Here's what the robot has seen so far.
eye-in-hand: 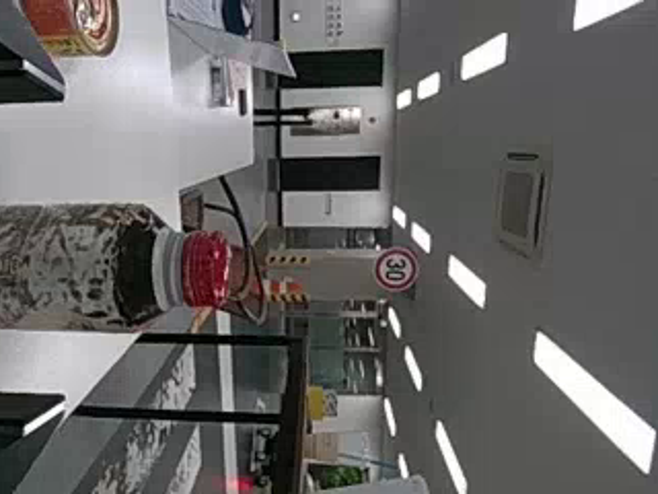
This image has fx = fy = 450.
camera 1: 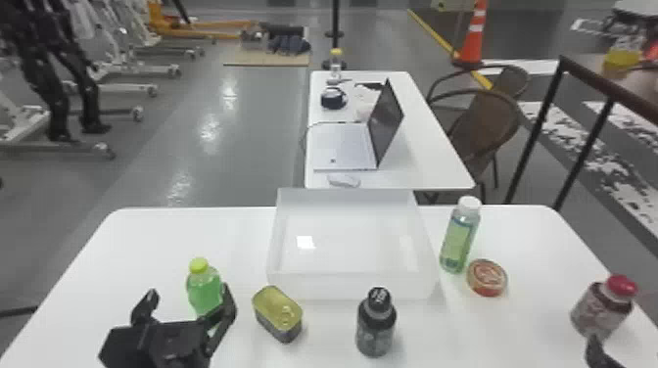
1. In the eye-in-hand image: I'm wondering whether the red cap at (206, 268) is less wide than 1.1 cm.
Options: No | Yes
No
